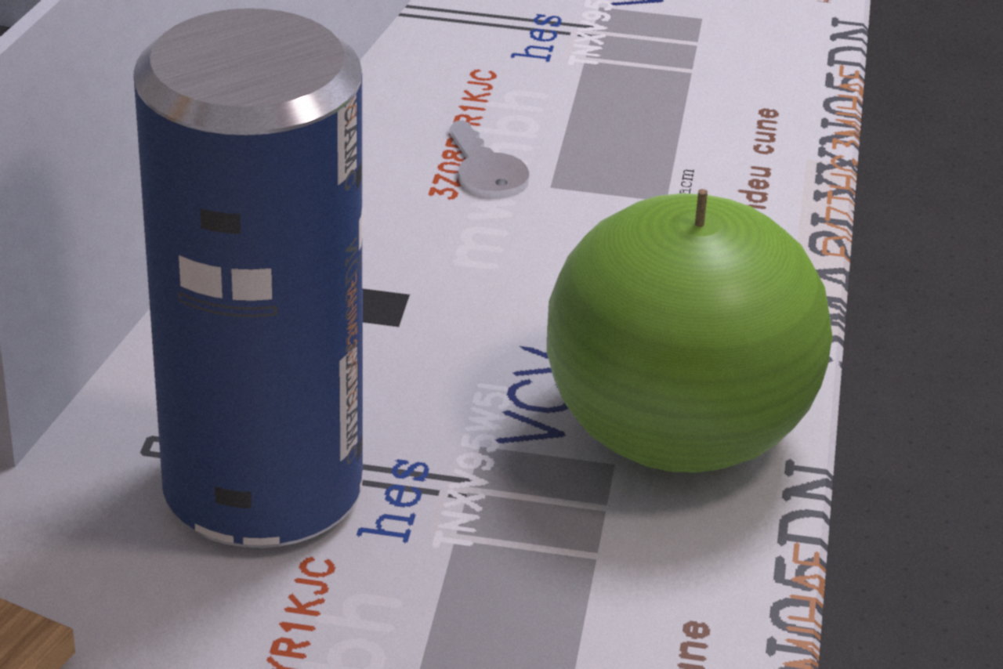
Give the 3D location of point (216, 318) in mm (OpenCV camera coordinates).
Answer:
(-68, -4, 553)

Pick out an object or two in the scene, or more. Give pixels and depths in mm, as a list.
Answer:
- can [255, 272]: 544 mm

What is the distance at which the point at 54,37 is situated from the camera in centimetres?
58.7

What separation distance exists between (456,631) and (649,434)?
0.236 ft

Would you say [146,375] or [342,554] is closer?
[342,554]

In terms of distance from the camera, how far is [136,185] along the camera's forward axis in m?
0.65

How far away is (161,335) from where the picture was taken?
1.868 feet

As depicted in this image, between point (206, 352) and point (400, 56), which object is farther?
point (400, 56)

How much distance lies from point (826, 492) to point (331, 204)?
0.17m

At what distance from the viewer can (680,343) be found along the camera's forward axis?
1.925 feet

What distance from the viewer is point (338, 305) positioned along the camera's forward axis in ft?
1.85

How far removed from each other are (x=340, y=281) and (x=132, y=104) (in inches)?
4.47

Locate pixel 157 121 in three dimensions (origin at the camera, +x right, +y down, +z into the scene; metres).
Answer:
(-0.078, -0.049, 0.528)

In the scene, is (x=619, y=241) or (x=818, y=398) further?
(x=818, y=398)

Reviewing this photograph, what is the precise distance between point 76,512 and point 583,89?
0.26 meters

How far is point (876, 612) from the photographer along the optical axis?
147.1cm

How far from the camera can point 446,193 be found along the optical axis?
738 mm

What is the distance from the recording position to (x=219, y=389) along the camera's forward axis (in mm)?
566
